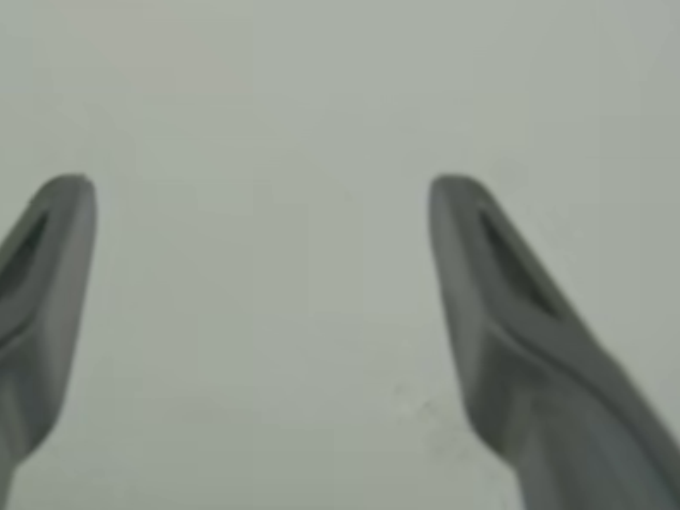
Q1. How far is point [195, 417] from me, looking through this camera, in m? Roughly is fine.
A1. 0.59 metres.

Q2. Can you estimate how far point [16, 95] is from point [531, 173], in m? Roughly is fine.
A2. 0.34 metres.

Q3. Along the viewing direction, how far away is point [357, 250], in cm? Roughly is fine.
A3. 57 centimetres.

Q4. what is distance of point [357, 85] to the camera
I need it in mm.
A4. 533 millimetres.

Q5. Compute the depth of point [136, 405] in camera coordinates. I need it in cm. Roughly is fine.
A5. 58 centimetres.

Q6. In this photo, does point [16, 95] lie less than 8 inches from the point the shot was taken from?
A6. Nope.

